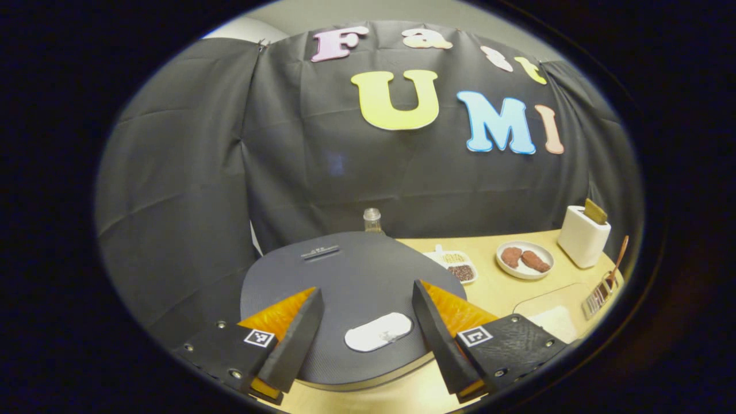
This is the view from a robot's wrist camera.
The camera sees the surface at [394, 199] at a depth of 28 inches.
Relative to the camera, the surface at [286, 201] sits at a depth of 29 inches.
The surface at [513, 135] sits 22 inches from the camera.
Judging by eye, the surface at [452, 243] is 25 inches from the camera.
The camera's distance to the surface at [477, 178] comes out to 26 inches.
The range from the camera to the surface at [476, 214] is 28 inches.
